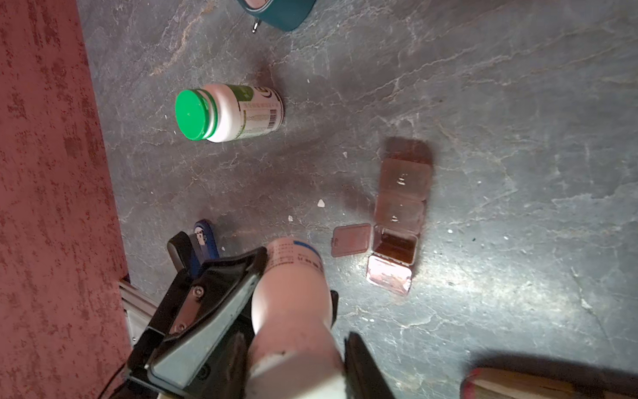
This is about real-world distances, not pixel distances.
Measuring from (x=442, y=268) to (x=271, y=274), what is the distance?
0.206 m

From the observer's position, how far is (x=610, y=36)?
0.190m

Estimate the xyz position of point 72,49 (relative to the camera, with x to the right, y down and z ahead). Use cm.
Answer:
(-50.9, -29.0, 54.0)

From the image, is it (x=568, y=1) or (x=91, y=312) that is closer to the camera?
(x=568, y=1)

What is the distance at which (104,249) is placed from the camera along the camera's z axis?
0.630 meters

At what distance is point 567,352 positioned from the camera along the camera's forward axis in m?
0.243

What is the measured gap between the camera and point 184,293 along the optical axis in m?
0.184

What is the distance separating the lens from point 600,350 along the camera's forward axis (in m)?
0.233

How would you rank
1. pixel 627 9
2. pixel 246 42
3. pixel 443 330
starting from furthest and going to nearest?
1. pixel 246 42
2. pixel 443 330
3. pixel 627 9

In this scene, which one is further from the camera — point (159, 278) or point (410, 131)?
point (159, 278)

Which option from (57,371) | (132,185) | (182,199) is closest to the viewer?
(182,199)

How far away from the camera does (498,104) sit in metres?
0.224

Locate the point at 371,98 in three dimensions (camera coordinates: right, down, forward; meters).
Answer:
(0.046, -0.086, 0.267)

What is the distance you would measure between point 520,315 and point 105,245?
0.754 metres

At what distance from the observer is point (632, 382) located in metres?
0.229

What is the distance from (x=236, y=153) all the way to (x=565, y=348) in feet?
1.170

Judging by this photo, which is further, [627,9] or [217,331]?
[627,9]

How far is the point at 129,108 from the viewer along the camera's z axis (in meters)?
0.473

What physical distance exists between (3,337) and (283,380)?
0.736m

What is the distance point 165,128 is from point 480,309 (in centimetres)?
45.7

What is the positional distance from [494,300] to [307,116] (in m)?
0.228

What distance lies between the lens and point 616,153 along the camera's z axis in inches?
7.96

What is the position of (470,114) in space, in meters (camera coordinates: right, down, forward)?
(0.114, -0.062, 0.234)
